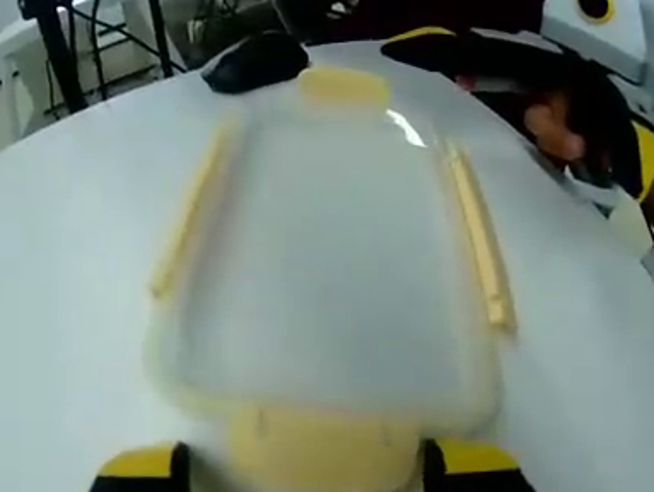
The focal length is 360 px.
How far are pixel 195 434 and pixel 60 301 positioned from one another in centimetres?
10.5

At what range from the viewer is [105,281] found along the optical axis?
0.158 meters

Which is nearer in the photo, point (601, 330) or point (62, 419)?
point (62, 419)

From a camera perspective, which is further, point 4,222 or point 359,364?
point 4,222

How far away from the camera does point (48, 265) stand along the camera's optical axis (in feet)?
0.531

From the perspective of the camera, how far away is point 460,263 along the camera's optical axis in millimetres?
174

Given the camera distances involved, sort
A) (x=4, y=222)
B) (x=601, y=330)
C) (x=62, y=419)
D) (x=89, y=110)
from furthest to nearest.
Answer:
(x=89, y=110) > (x=4, y=222) > (x=601, y=330) > (x=62, y=419)

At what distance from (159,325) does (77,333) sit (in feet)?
0.150

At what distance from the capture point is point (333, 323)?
0.492 ft

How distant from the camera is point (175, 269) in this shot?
0.531 ft

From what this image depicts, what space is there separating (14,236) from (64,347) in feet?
0.366

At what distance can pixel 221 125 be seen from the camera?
24.4 centimetres

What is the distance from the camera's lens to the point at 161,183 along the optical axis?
203 millimetres

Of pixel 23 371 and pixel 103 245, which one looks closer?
pixel 23 371

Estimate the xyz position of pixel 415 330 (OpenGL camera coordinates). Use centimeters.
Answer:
(3.9, -3.6, -15.0)

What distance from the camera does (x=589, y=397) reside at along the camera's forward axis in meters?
0.129

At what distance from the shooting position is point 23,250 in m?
0.169

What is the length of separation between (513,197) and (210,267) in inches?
7.34

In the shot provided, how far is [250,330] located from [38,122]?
2.602 m

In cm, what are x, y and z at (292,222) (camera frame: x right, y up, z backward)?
(-1.8, 1.2, -18.5)

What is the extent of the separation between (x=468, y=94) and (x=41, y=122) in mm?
2549

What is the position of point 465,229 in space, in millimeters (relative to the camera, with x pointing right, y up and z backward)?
(77, 10, -189)

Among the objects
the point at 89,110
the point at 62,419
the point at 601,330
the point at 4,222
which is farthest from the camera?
the point at 89,110
